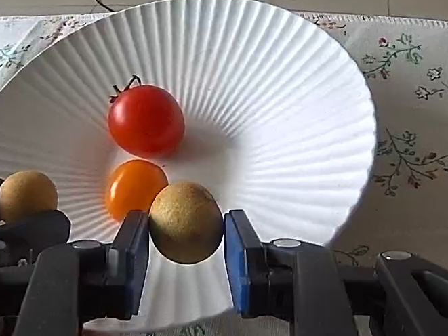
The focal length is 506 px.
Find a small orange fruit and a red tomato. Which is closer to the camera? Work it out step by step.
Small orange fruit: at (134, 185), depth ≈ 23.3 cm
Red tomato: at (146, 119), depth ≈ 26.2 cm
Compare the depths: 23.3 < 26.2
Closer to the camera: small orange fruit
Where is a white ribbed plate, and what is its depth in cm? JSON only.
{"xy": [298, 78], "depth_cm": 26.5}
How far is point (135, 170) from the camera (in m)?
0.237
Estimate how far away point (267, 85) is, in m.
0.276
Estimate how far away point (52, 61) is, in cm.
30.9
